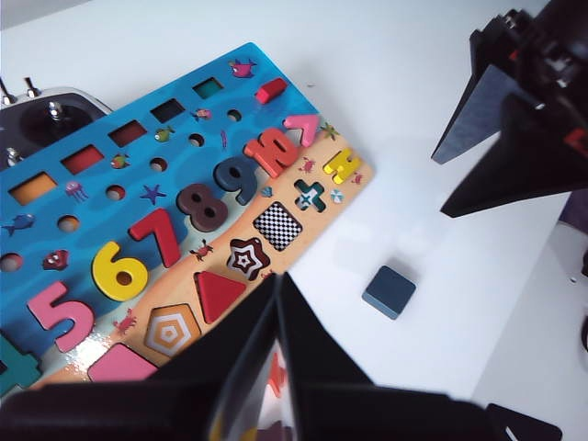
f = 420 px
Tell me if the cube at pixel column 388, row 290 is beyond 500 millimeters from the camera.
No.

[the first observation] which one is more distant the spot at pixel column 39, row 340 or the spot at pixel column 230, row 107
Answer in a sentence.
The spot at pixel column 230, row 107 is the more distant one.

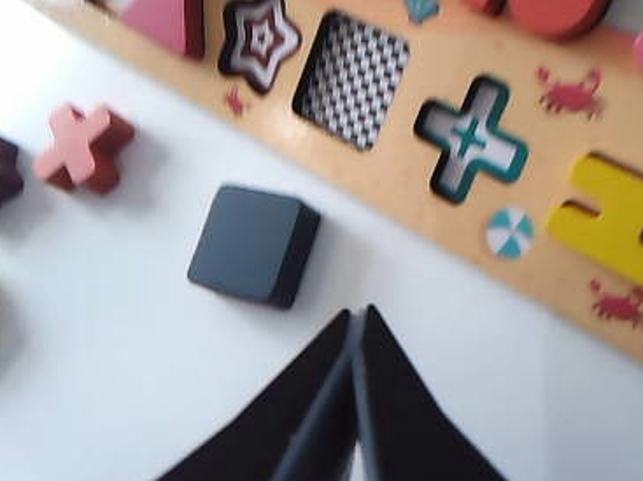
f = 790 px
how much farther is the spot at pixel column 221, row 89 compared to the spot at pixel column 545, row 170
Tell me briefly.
About 63 millimeters further away.

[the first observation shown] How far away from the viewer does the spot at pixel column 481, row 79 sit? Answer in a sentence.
I'd say 240 millimeters.

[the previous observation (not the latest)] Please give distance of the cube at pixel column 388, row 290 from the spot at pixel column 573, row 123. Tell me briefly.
~191 millimeters

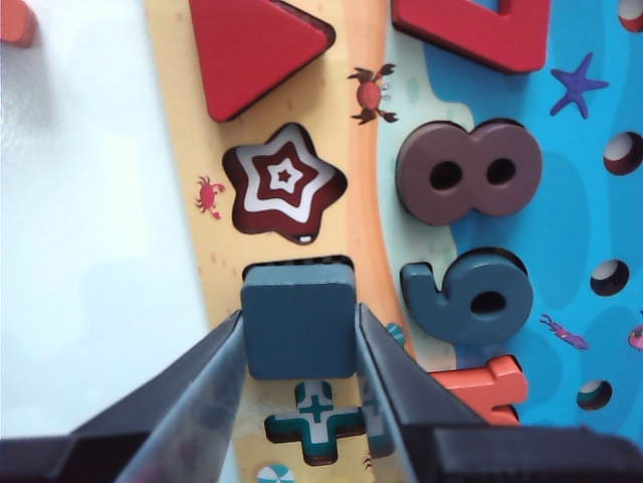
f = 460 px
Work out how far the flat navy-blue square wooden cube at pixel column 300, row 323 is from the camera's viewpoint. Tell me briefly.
Around 114 millimeters.

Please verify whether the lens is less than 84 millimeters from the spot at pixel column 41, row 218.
No.

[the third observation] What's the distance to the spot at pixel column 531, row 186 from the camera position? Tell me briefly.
127 millimeters or so.

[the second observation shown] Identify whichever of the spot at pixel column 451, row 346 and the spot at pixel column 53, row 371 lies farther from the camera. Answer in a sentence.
It would be the spot at pixel column 53, row 371.

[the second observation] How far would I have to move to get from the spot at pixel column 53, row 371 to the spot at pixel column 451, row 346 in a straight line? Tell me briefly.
~141 millimeters

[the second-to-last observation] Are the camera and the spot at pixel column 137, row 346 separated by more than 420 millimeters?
No.

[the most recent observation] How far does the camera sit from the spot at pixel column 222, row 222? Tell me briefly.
134 millimeters from the camera.

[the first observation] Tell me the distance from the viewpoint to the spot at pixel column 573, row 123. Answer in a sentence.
That's 183 millimeters.

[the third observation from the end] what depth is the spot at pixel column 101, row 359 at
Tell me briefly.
Close to 269 millimeters.

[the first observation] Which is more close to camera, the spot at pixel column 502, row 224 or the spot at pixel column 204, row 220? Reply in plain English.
The spot at pixel column 204, row 220, by the look of it.

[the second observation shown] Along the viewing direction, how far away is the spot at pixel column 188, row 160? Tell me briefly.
280 millimeters from the camera.

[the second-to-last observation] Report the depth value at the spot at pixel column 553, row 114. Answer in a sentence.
I'd estimate 200 millimeters.

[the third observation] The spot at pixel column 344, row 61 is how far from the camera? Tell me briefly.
Estimated at 122 millimeters.

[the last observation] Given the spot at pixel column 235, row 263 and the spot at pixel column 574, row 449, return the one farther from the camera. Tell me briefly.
the spot at pixel column 235, row 263

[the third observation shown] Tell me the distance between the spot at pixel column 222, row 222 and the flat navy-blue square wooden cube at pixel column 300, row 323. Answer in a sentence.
It's about 41 millimeters.

